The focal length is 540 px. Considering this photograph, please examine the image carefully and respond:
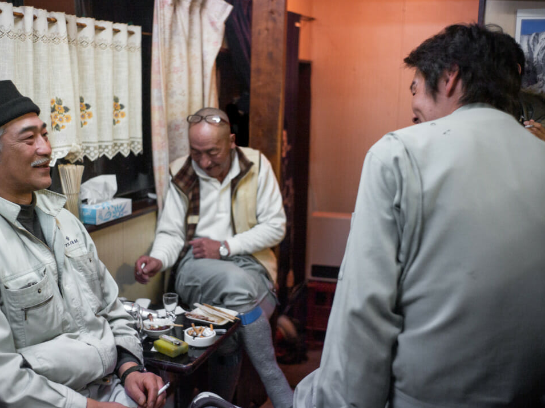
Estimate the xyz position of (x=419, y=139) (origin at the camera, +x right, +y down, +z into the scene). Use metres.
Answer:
(0.31, -0.14, 1.14)

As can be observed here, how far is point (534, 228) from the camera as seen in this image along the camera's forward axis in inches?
44.5

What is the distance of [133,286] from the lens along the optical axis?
2808mm

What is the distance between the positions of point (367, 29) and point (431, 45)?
11.2 ft

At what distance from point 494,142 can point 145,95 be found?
2145mm

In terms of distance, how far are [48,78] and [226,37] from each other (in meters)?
1.59

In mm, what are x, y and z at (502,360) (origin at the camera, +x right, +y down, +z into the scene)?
(493, 337, 1161)

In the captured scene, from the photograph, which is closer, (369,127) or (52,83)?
(52,83)

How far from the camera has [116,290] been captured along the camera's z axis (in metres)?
2.02

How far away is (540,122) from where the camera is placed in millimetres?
2286

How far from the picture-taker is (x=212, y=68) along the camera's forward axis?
3151 mm

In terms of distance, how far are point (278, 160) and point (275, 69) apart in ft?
1.74

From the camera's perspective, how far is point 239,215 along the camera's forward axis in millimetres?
2920

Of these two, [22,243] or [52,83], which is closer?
[22,243]

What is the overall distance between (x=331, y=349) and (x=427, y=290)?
0.83 ft

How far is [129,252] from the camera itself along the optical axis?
2.75 m

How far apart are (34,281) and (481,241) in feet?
4.12

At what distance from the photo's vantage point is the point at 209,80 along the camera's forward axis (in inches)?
124

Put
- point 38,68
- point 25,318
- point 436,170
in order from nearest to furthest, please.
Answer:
point 436,170, point 25,318, point 38,68

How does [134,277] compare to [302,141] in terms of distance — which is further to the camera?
[302,141]

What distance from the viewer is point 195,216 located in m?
2.90

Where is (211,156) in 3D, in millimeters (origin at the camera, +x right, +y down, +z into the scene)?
(-319, -249, 2791)

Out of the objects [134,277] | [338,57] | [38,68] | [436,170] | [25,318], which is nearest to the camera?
[436,170]
